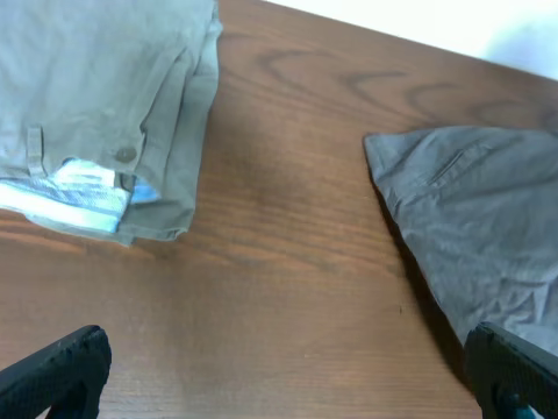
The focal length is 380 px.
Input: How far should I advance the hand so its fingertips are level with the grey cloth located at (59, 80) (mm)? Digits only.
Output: 286
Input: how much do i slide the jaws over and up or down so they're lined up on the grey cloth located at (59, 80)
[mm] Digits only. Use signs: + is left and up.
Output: (209, 28)
